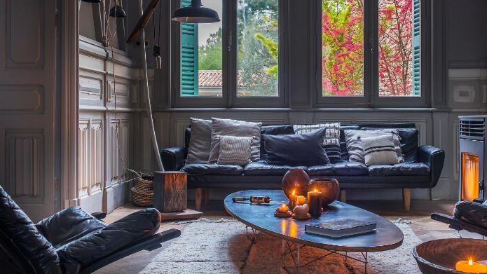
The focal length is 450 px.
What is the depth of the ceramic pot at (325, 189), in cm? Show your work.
Edges: (308, 190), (339, 190)
Actual span ≈ 19.7 cm
Apparent span = 339 - 308 = 31 px
Depth = focal length · actual span / apparent span = 450 · 19.7 / 31 = 286.0 cm
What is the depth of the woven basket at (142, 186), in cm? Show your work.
Edges: (142, 169), (142, 206)
Actual span ≈ 36.9 cm
Apparent span = 206 - 169 = 37 px
Depth = focal length · actual span / apparent span = 450 · 36.9 / 37 = 448.8 cm
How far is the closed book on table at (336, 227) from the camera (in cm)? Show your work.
Edges: (305, 233), (376, 223)
Actual span ≈ 35.1 cm
Apparent span = √((376 - 305)² + (233 - 223)²) = 72 px
Depth = focal length · actual span / apparent span = 450 · 35.1 / 72 = 219.4 cm
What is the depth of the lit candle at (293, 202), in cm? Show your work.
Edges: (293, 190), (292, 211)
Actual span ≈ 13.1 cm
Apparent span = √((293 - 292)² + (211 - 190)²) = 21 px
Depth = focal length · actual span / apparent span = 450 · 13.1 / 21 = 280.7 cm
